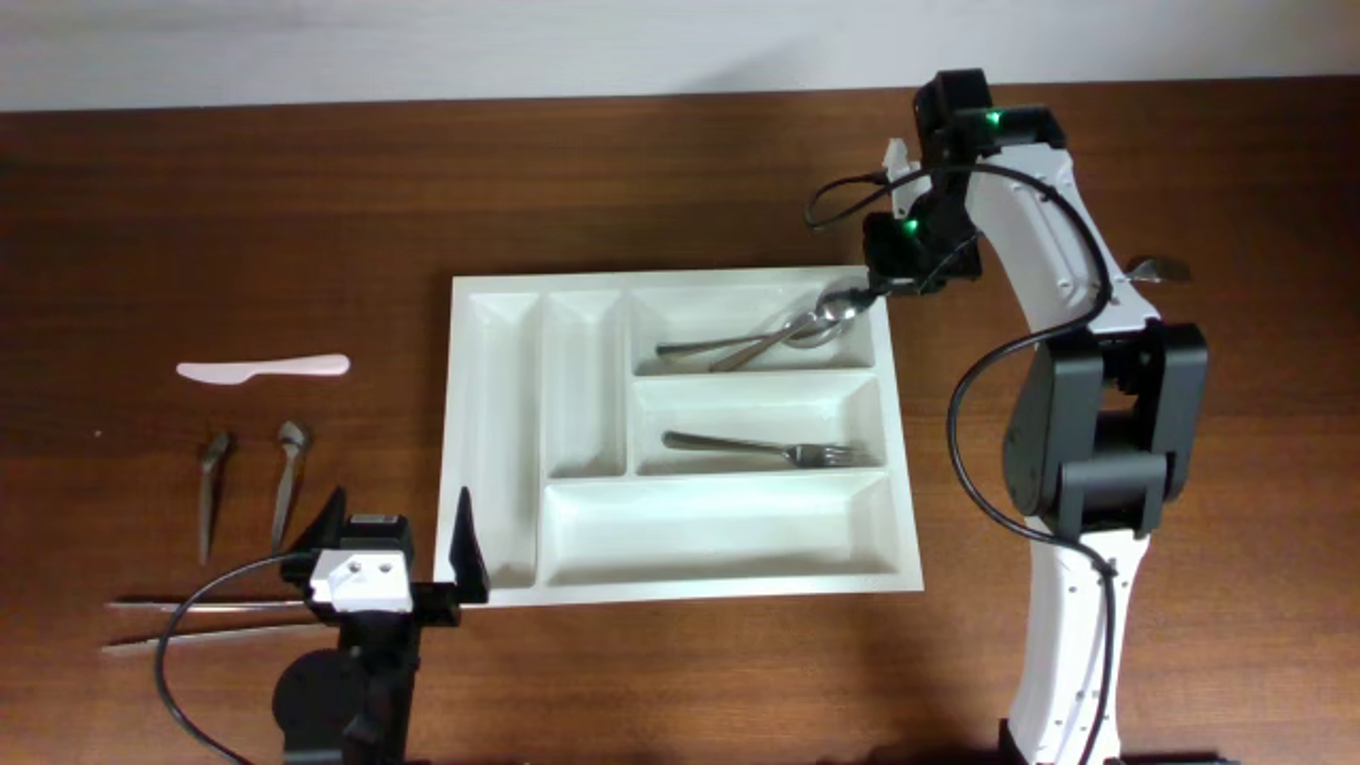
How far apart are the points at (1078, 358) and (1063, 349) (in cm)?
0.9
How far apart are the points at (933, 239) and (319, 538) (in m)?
0.54
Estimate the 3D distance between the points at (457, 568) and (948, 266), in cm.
49.5
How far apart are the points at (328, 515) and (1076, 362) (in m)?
0.54
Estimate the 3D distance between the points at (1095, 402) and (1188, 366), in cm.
5.6
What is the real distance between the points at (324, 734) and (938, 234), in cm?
58.7
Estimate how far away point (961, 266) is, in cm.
87.2
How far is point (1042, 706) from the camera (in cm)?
66.7
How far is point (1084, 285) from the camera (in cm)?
59.5
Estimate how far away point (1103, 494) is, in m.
0.59
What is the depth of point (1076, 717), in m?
0.66
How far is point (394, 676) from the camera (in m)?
0.67
